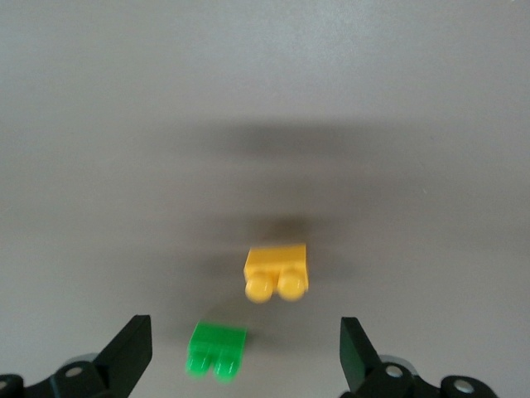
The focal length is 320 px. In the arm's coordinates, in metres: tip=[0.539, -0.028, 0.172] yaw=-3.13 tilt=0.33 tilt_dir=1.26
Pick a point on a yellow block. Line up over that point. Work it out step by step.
Yellow block: pixel (275, 269)
Going straight down, the gripper lands at: (275, 196)
Gap right in the image ≈ 0.002 m
Gap up in the image ≈ -0.062 m
Image right, in the arm's axes = (cos(yaw), sin(yaw)) = (cos(-3.13), sin(-3.13)) = (-1.000, -0.012)
Image up, in the arm's axes = (-sin(yaw), cos(yaw)) = (0.012, -1.000)
Move = gap right × image right + gap up × image up = 0.002 × (-1.000, -0.012) + (-0.062) × (0.012, -1.000) = (-0.003, 0.062) m
New position = tip + move = (0.539, -0.028) + (-0.003, 0.062) = (0.536, 0.034) m
Distance to move = √((-0.003)² + 0.062²) = 0.062 m
Already lined up (within 0.02 m)? 0.062 ≥ 0.02, so no
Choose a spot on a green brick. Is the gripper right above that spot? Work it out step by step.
Green brick: pixel (216, 346)
Going straight down, the gripper lands at: (275, 196)
Gap right in the image ≈ -0.066 m
Gap up in the image ≈ -0.170 m
Image right, in the arm's axes = (cos(yaw), sin(yaw)) = (cos(-3.13), sin(-3.13)) = (-1.000, -0.012)
Image up, in the arm's axes = (-sin(yaw), cos(yaw)) = (0.012, -1.000)
Move = gap right × image right + gap up × image up = -0.066 × (-1.000, -0.012) + (-0.170) × (0.012, -1.000) = (0.064, 0.171) m
New position = tip + move = (0.539, -0.028) + (0.064, 0.171) = (0.603, 0.143) m
Distance to move = √(0.064² + 0.171²) = 0.183 m
Lined up (within 0.02 m)? 0.183 ≥ 0.02, so no
